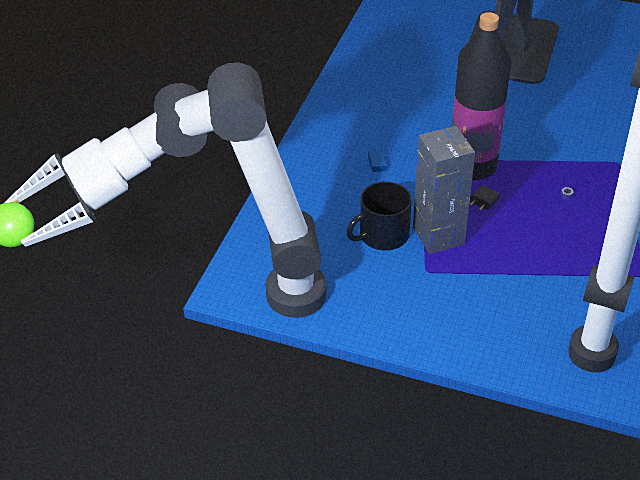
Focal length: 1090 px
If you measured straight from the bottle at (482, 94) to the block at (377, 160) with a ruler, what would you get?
0.25 m
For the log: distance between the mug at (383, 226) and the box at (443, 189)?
0.13 m
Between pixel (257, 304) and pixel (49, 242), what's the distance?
1.42 m
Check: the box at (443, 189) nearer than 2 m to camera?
yep
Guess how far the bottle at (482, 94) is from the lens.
1.81 m
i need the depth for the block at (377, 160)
1.97 m
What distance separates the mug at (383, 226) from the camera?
1.79 m
